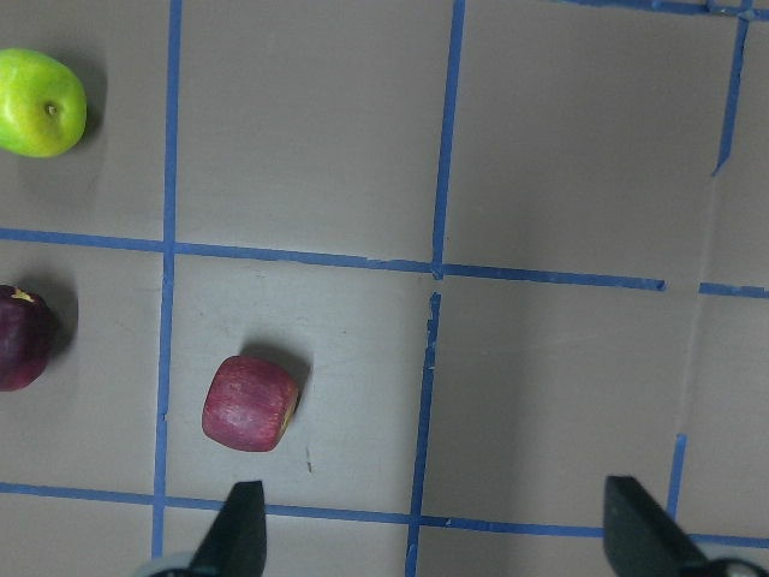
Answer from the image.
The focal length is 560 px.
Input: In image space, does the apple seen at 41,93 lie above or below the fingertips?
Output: In the picture, the apple seen at 41,93 is above the fingertips.
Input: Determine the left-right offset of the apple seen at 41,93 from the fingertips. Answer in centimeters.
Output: Best guess: 28.2 cm to the left.
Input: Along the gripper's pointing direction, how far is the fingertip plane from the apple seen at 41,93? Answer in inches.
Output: Roughly 11.4 in ahead of the tips.
